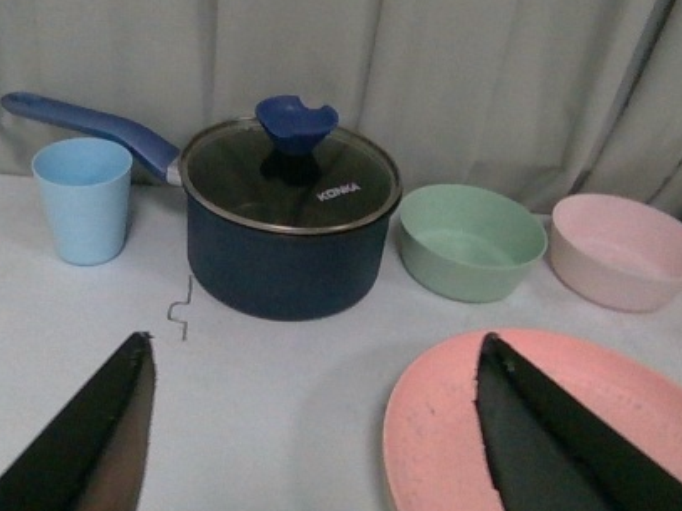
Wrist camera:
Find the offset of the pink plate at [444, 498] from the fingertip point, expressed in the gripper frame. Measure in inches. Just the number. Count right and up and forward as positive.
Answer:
4.1, -10.3, 6.3
